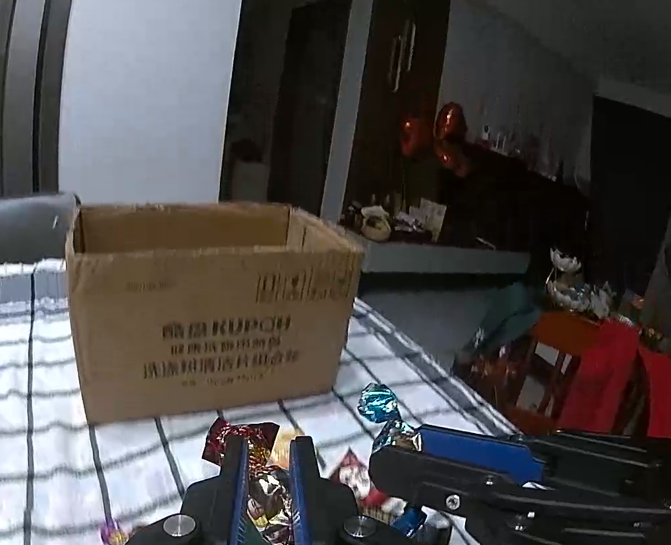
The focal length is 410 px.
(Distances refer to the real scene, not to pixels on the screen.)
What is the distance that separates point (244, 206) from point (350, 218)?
226.5 cm

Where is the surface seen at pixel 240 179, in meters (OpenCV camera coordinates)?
(-0.823, -0.849, 3.546)

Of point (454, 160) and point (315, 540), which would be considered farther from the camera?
point (454, 160)

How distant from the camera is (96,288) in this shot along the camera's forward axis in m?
0.238

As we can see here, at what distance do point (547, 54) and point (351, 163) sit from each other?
2550mm

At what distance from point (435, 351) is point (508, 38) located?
2796mm

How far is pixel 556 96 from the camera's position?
11.408ft

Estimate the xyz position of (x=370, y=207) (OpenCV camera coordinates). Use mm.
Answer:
(228, -412, 2571)

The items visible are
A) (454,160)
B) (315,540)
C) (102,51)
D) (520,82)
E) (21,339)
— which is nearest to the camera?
(315,540)

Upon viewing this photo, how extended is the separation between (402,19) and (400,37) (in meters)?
0.152

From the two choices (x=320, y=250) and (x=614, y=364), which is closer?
(x=320, y=250)

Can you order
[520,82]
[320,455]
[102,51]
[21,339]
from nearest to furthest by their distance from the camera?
[320,455] < [21,339] < [102,51] < [520,82]

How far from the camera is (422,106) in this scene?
271.1 centimetres

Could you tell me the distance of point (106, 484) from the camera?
22.8cm

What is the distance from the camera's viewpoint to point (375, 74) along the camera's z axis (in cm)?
245.9

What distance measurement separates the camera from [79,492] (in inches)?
8.36

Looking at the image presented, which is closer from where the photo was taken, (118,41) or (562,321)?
(562,321)

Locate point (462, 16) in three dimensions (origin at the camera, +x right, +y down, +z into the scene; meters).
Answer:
(1.046, -2.007, 2.633)

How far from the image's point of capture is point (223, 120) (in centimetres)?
139.0

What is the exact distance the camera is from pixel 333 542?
0.229 ft

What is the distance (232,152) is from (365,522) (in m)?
3.801

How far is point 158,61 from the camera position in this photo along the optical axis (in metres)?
1.177

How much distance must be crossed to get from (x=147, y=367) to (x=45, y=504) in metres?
0.131
